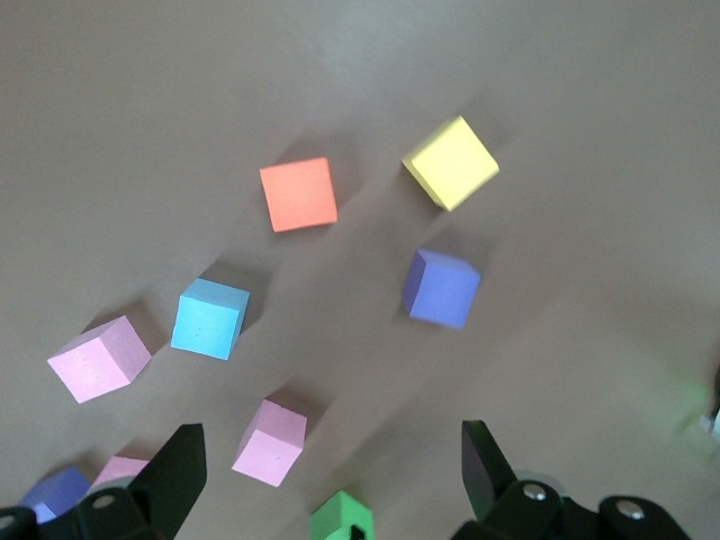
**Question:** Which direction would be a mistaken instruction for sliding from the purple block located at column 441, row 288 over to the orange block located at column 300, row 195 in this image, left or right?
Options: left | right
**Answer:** right

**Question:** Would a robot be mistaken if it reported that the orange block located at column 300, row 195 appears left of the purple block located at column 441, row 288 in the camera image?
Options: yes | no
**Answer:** no

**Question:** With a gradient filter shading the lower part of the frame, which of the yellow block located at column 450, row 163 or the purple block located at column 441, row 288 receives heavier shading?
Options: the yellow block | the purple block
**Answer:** the purple block

